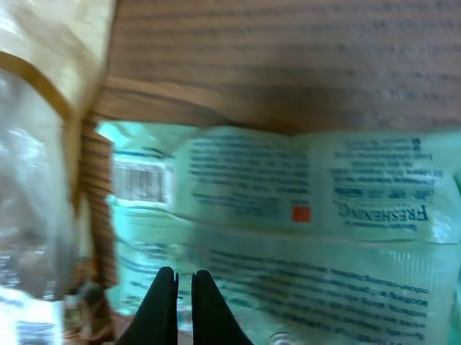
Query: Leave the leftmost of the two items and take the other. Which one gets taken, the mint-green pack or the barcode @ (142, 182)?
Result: the mint-green pack
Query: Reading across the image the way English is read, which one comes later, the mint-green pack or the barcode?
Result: the mint-green pack
